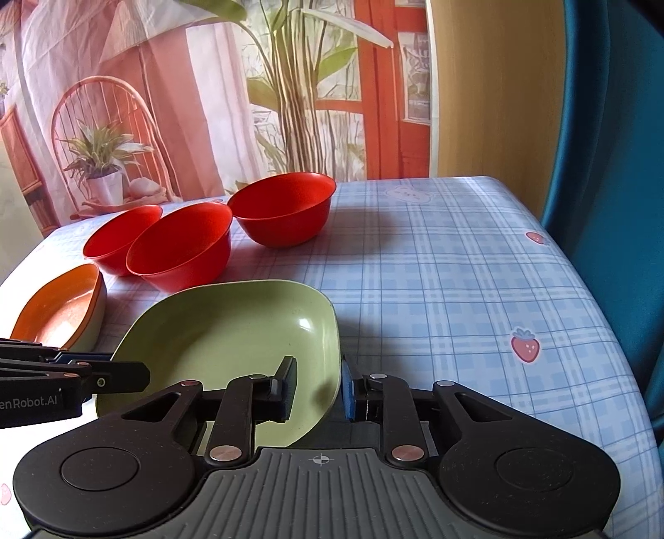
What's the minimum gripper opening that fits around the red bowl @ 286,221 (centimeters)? Approximately 8.9 cm.
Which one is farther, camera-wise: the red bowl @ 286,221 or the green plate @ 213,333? The red bowl.
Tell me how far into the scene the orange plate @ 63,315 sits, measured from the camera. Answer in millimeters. Approximately 278 mm.
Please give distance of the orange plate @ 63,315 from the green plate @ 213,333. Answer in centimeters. Approximately 24.2 cm.
